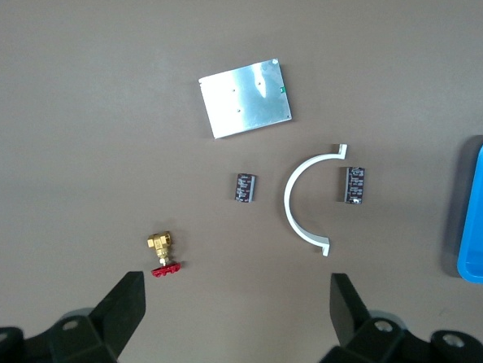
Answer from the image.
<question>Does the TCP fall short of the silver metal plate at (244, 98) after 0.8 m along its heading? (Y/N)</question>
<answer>N</answer>
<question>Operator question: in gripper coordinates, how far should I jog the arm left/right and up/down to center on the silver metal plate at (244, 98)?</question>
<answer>0.011 m left, 0.149 m up</answer>
